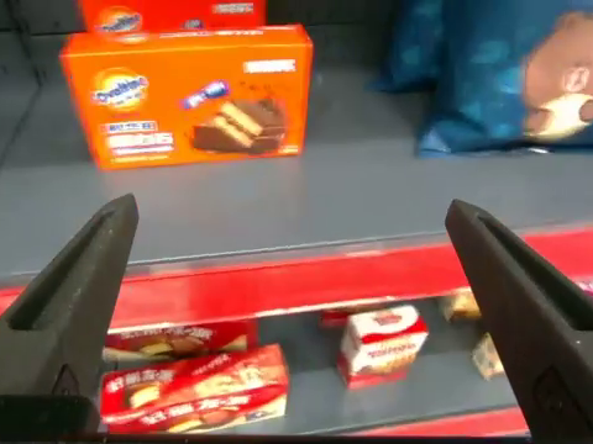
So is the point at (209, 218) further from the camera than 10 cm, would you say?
Yes

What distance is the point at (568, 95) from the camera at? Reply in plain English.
I'd estimate 33.5 cm.

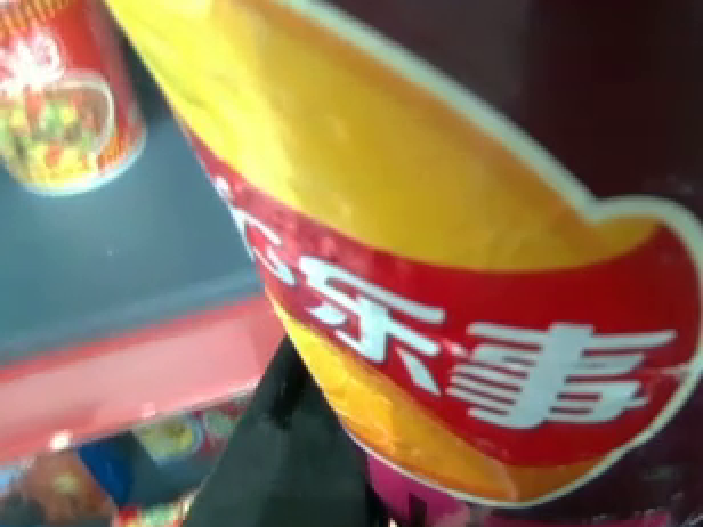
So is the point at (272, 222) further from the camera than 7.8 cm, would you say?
No

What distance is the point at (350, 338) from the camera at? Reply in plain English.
I'd estimate 5.6 cm.

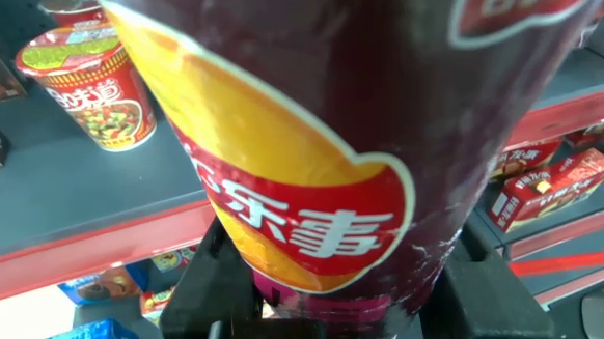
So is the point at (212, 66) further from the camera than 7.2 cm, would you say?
No

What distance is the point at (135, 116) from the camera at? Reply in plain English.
I'd estimate 33.5 cm.

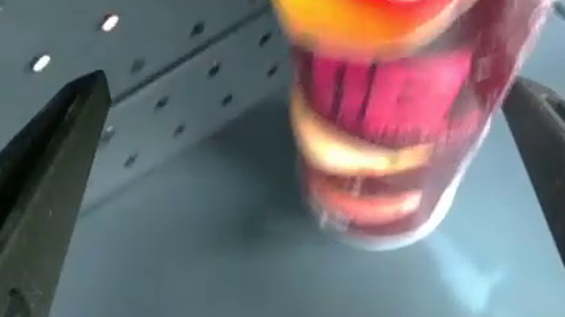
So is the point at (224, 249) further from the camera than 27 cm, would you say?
No

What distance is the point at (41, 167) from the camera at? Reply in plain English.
I'd estimate 8.9 cm.

